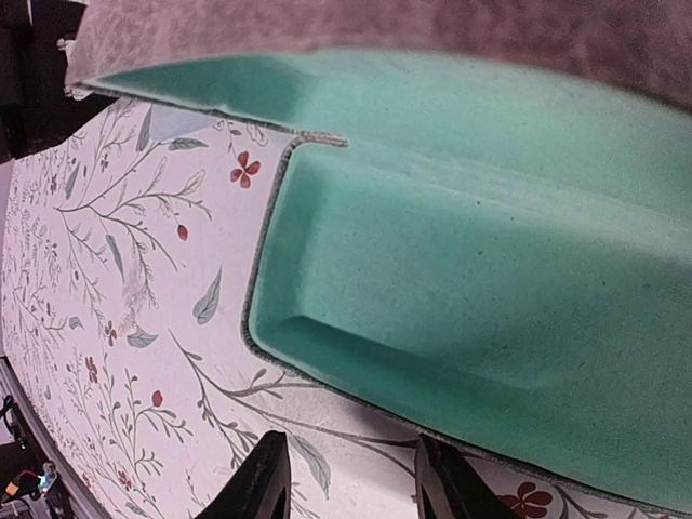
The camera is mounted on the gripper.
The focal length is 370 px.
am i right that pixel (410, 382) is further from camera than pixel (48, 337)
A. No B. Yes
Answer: A.
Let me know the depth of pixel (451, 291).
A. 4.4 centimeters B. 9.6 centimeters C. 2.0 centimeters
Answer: B.
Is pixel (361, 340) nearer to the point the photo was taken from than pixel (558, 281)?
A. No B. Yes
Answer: A.
